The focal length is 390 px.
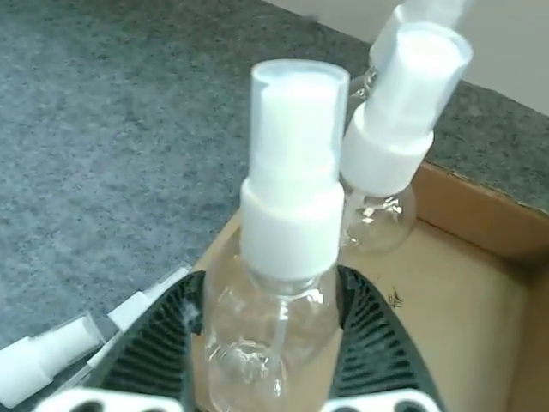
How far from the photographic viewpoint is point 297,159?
73mm

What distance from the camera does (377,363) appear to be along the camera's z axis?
8.1 cm

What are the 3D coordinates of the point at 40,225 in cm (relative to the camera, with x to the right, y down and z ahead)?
(-13.3, 1.0, 21.1)

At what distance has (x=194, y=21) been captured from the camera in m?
0.336

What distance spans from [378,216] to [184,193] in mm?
141

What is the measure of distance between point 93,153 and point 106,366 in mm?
198

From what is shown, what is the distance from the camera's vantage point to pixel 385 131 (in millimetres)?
99

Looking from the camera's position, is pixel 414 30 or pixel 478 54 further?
pixel 478 54

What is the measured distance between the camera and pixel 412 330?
194 millimetres

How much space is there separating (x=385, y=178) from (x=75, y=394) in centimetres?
8.5

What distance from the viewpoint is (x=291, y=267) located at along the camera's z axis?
0.280 feet

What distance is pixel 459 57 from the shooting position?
87 mm

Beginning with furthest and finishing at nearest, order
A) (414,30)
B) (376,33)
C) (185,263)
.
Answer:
(376,33) > (185,263) > (414,30)

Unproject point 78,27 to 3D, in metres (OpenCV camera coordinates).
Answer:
(-0.169, -0.146, 0.317)

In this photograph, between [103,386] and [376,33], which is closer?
[103,386]

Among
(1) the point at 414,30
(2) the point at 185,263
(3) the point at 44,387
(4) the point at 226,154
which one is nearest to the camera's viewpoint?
(1) the point at 414,30

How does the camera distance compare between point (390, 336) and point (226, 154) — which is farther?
point (226, 154)

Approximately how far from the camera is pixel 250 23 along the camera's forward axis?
1.124 feet

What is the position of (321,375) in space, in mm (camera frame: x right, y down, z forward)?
(17, 76, 174)

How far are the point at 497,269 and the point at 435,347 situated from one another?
6.2 cm

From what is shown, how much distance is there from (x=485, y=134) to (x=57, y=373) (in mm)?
300

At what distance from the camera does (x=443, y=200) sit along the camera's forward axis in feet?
0.706

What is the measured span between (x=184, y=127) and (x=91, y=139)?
0.059 m
